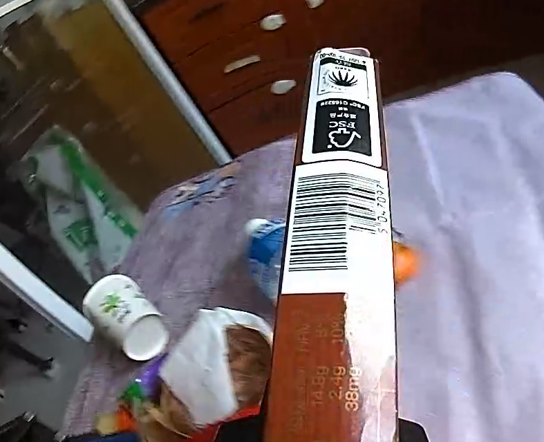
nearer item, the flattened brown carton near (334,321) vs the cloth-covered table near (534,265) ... flattened brown carton
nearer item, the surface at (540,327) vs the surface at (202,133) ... surface at (540,327)
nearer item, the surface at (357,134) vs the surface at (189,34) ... surface at (357,134)
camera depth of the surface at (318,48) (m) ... 1.32
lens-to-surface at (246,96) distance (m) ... 1.46
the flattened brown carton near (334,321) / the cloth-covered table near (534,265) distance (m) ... 0.26
